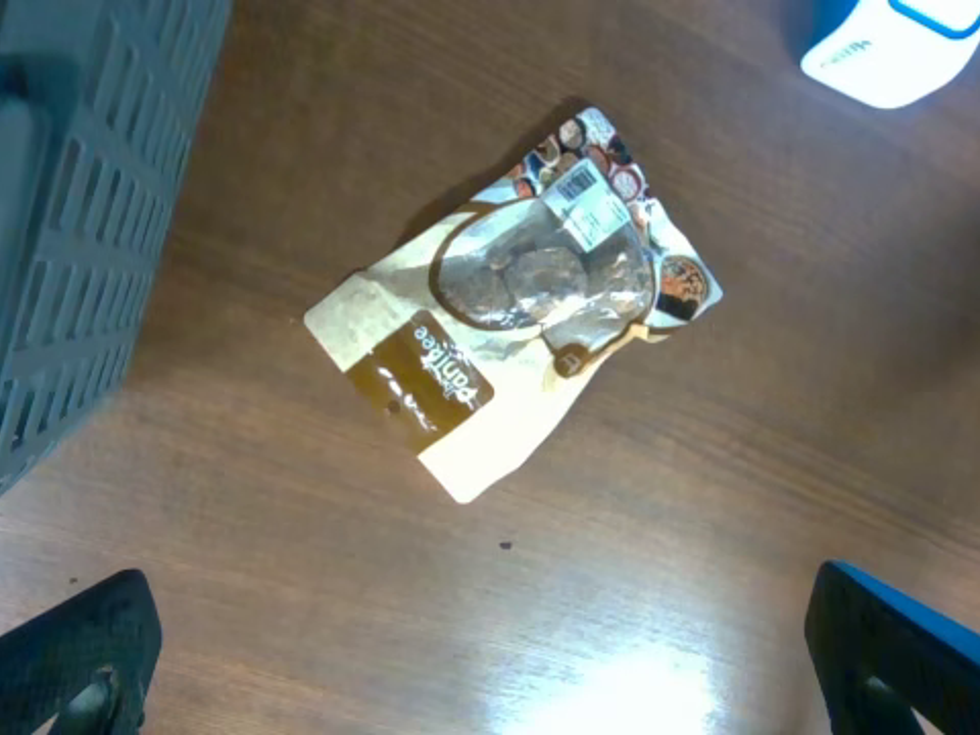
the packet est. width: 138mm.
the packet actual length: 222mm.
range to the packet: 408mm.
